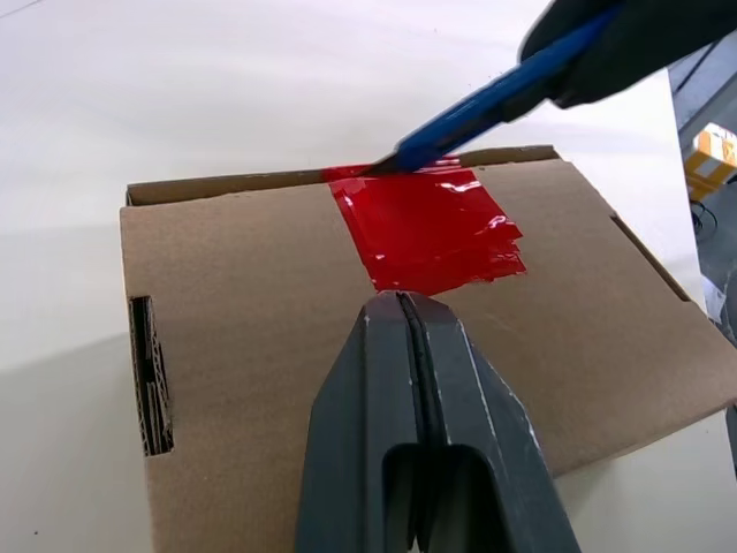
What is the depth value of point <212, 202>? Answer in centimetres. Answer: It's roughly 12.6 centimetres from the lens.
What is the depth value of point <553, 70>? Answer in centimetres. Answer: It's roughly 12.6 centimetres from the lens.
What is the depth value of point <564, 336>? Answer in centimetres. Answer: It's roughly 11.9 centimetres from the lens.
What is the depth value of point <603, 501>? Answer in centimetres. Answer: It's roughly 16.0 centimetres from the lens.
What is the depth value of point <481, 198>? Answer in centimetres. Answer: It's roughly 14.6 centimetres from the lens.
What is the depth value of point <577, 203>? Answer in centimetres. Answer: It's roughly 15.3 centimetres from the lens.
